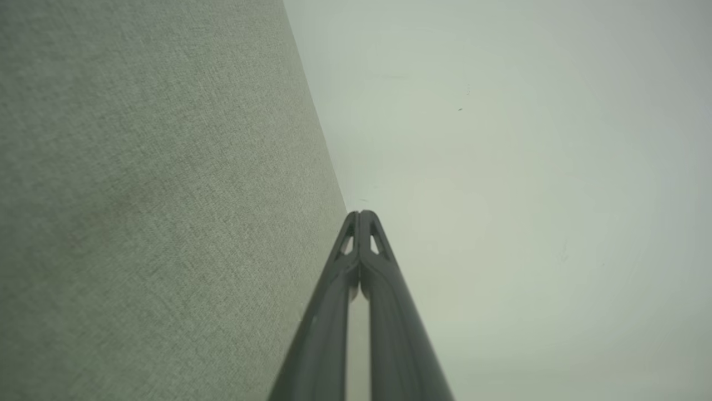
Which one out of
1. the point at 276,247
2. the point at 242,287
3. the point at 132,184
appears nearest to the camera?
the point at 132,184

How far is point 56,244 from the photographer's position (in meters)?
0.105

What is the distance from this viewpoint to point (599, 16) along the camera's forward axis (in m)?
0.364

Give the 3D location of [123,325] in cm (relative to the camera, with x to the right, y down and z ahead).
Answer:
(-11.3, 5.5, 12.5)

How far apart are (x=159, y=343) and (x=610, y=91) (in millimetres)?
623

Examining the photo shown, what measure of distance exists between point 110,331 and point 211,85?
0.173 meters

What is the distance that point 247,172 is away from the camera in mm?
226

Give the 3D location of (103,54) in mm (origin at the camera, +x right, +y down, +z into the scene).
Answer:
(-129, -80, 128)

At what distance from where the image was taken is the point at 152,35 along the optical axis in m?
0.157

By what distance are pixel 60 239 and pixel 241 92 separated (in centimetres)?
17.3

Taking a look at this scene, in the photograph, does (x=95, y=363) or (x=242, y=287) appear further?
(x=242, y=287)

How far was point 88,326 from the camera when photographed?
11.2cm

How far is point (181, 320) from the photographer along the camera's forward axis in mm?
153

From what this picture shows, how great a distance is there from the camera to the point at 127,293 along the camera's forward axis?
0.421 feet

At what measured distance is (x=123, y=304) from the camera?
12.6cm

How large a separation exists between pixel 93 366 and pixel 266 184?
0.170m

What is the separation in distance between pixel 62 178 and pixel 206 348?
0.393ft

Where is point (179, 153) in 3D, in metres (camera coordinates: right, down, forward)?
(-0.111, -0.037, 0.167)

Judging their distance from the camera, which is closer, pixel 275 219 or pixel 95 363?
pixel 95 363

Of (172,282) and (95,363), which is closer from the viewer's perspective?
(95,363)

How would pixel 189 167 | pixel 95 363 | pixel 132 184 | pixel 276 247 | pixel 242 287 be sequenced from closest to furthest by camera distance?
pixel 95 363, pixel 132 184, pixel 189 167, pixel 242 287, pixel 276 247

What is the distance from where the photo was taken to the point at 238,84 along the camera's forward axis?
0.231 m

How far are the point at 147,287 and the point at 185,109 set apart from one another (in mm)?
113
